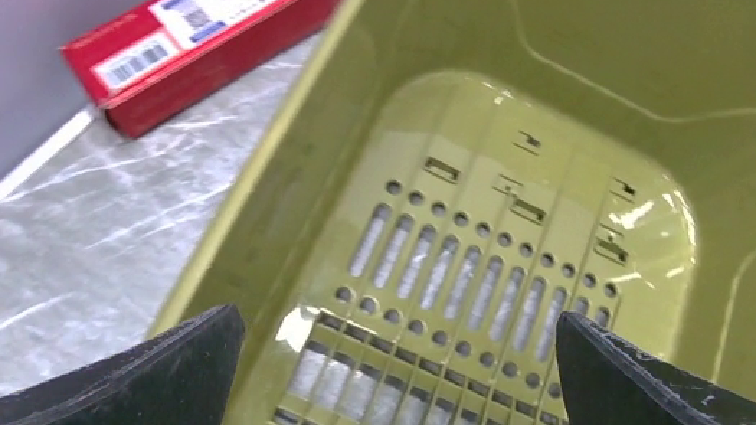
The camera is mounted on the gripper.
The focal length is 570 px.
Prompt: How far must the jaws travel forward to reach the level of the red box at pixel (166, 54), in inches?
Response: About 8.6 inches, forward only.

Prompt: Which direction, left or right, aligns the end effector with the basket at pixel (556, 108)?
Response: That's right.

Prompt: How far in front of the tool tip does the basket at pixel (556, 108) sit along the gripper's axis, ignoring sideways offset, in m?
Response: Approximately 0.246 meters.

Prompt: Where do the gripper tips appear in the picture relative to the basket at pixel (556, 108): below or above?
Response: In the picture, the gripper tips are below the basket at pixel (556, 108).

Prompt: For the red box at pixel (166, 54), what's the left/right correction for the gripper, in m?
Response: Roughly 0.146 meters to the left for the red box at pixel (166, 54).

